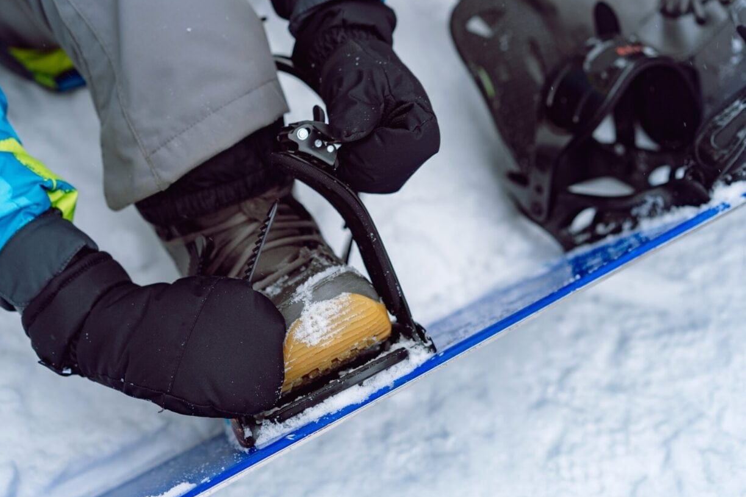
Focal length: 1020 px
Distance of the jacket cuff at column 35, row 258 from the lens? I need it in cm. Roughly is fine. 91 centimetres
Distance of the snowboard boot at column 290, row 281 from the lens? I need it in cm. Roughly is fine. 98 centimetres
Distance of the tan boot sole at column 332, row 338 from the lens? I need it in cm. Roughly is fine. 92 centimetres
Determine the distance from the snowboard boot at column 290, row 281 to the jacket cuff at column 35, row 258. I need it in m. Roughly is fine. 0.24 metres
